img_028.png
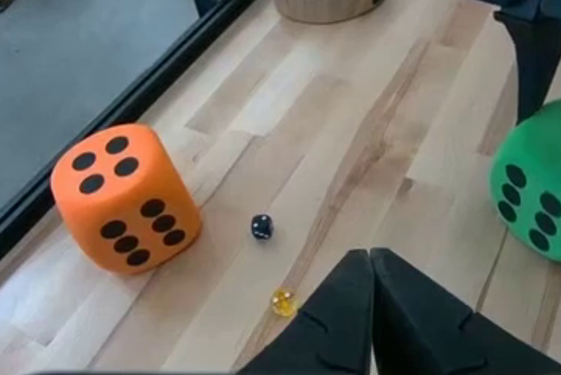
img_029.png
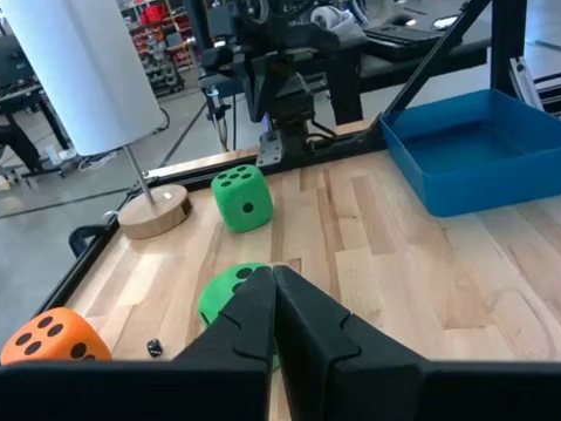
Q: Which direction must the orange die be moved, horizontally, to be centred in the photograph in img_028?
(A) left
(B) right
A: B
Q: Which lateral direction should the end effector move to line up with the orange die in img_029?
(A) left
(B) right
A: A
